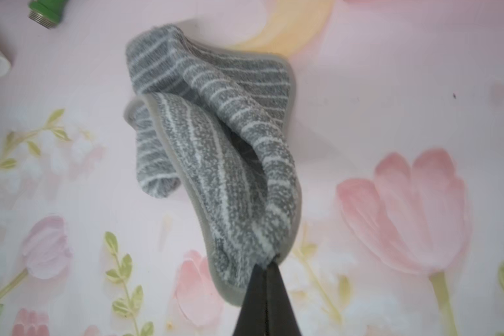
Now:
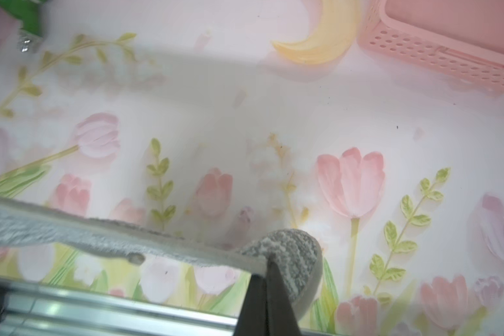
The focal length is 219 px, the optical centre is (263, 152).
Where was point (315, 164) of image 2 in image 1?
[335, 200]
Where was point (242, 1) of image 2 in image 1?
[172, 16]
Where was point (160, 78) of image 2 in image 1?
[99, 151]
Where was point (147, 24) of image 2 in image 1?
[73, 91]
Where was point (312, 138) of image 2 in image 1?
[318, 161]
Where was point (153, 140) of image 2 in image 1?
[107, 234]
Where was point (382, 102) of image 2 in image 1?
[413, 66]
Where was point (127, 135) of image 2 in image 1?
[76, 238]
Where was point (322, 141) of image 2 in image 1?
[336, 161]
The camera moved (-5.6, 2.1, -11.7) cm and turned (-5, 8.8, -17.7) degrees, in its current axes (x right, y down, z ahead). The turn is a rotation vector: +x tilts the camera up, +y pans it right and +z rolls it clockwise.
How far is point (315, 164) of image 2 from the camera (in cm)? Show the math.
Match in image 1: (335, 200)
Lens distortion: small
Without the rotation = (335, 200) rotated by (5, -8.8, 17.7) degrees = (285, 193)
Disparity in x = 285 − 315 = -30 px
Pixels from centre = 285 − 263 = 22 px
Depth = (focal length × move right − pixels from centre × move ahead) ÷ disparity = (219 × (-5.6) − 22 × (-11.7)) ÷ (-30) = (-1226.4 − (-257.4)) ÷ (-30) = -969 ÷ (-30) = 32.3 cm
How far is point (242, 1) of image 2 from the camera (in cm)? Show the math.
Match in image 1: (172, 16)
Lens distortion: small, but non-square pixels can throw off triangulation
Estimated depth ≈ 34.0 cm
